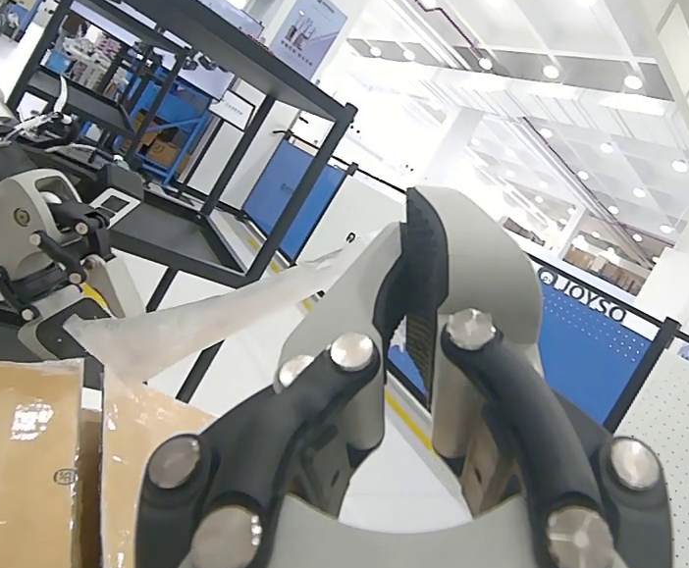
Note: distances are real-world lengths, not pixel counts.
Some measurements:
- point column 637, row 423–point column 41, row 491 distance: 2.233m
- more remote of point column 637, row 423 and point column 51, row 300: point column 637, row 423
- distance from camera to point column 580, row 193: 6.013m
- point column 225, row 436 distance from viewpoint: 0.081m
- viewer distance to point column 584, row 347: 2.200m
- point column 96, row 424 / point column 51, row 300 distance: 0.101m
